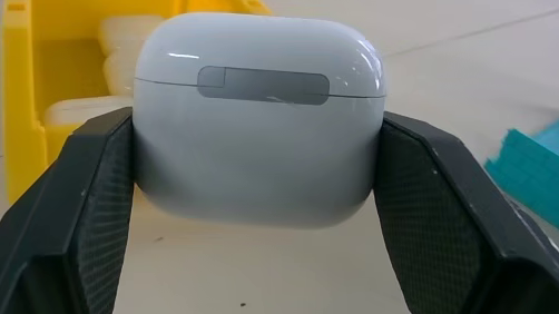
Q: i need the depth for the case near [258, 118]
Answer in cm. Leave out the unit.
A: 8.5
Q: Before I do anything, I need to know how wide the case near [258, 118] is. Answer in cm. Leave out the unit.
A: 4.9
